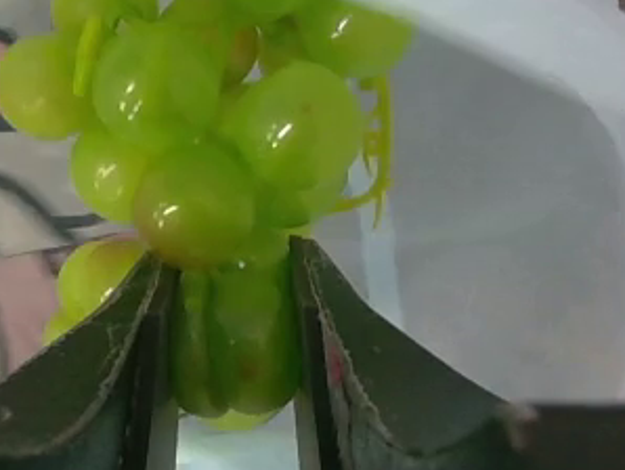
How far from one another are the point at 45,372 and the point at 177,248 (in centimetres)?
3.9

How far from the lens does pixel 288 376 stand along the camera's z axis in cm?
13.0

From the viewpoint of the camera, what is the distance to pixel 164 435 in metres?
0.12

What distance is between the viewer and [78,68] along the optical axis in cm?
12.6

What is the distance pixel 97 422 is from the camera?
7.4cm

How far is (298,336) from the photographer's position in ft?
0.44

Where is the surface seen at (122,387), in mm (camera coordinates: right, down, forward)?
(-20, 16, 88)

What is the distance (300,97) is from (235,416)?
0.166 feet

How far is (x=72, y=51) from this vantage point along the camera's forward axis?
128mm

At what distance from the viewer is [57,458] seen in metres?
0.06

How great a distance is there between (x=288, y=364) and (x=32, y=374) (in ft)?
0.16

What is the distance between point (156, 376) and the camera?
0.354ft

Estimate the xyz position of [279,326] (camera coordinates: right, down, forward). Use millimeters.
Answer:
(-5, 14, 131)
